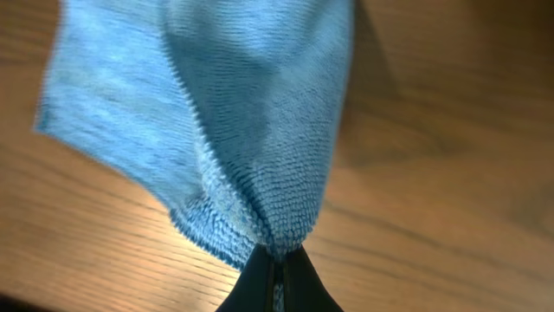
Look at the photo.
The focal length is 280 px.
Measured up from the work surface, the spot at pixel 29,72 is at 0.0 cm.
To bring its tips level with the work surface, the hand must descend 9.4 cm.
